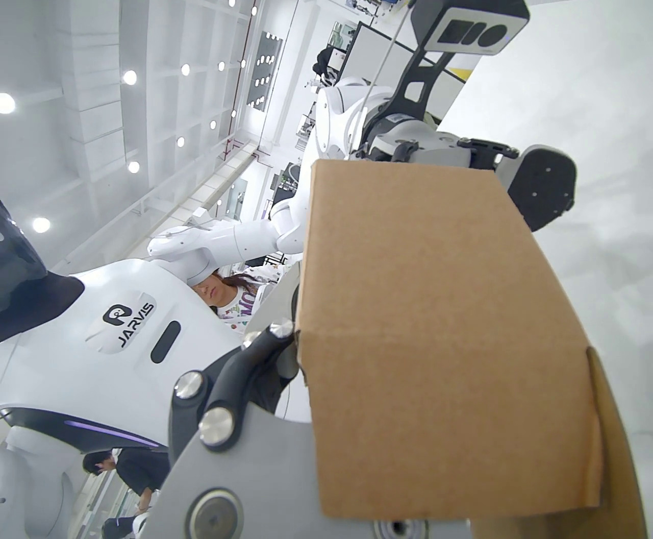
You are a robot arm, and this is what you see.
Of pixel <577, 104> and the carton seen at <424, 331>, the one in front from the camera's view is the carton seen at <424, 331>.
Given pixel <338, 238> and pixel <152, 124>, the farther one from the lens is pixel <152, 124>.
The z-distance from the camera to pixel <271, 148> is 6.3 m.
The distance of pixel <250, 22> from pixel <473, 493> is about 7.7 m.
Looking at pixel <473, 493> and pixel <223, 103>, what sits nearer the lens is pixel <473, 493>.
